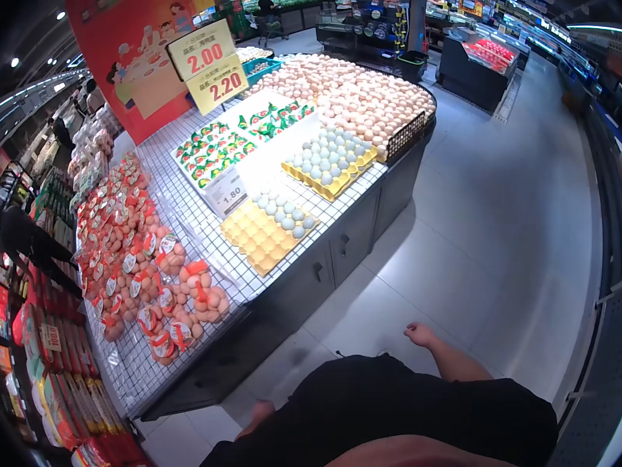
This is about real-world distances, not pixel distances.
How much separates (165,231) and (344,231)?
79.4 cm

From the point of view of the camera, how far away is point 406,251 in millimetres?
1749

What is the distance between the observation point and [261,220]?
0.87m

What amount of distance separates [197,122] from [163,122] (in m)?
0.44

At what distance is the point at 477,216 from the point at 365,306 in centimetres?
132.6

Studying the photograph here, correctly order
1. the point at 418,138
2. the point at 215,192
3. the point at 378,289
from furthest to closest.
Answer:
the point at 378,289 > the point at 418,138 > the point at 215,192

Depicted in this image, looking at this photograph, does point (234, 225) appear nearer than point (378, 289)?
Yes

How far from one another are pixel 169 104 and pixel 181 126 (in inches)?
12.17

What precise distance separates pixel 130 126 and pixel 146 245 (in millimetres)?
1201

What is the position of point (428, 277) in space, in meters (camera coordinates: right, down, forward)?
(0.899, 0.339, 1.659)

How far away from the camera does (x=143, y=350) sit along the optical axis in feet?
2.31

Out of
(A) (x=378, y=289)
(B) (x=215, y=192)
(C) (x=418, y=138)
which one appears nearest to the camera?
(B) (x=215, y=192)

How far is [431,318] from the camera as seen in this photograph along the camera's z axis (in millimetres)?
1499

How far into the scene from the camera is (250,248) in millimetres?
826

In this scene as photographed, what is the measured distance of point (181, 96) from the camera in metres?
1.54

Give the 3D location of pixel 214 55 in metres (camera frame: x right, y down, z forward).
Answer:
(-0.477, -0.842, 0.839)

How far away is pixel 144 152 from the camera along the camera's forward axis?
1427 millimetres

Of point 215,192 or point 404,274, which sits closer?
point 215,192

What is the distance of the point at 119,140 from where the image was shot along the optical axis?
1.76m

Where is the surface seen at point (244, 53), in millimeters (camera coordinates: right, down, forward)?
(-769, -1976, 2024)

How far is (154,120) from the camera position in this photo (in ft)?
4.94

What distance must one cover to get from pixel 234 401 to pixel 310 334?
820 millimetres
